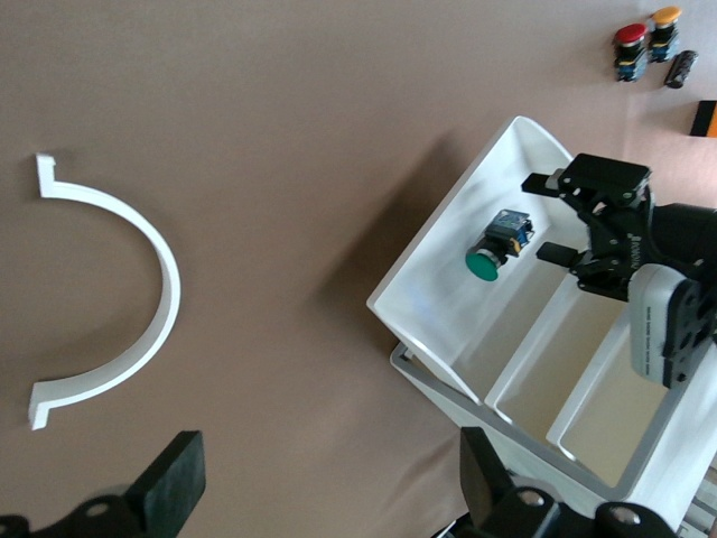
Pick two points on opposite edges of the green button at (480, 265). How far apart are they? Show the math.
Physical size: about 3.7 cm
Opposite edges: (466, 255), (496, 276)
Apparent size = sqrt((496 - 466)^2 + (276 - 255)^2) = 37 px
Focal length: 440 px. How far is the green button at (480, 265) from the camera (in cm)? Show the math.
Depth = focal length * physical size / apparent size = 440 * 3.7 / 37 = 44.0 cm
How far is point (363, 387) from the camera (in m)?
0.542
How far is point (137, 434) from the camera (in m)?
0.376
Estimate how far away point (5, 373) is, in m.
0.303
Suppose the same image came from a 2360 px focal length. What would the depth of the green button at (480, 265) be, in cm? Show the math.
Depth = focal length * physical size / apparent size = 2360 * 3.7 / 37 = 236.0 cm
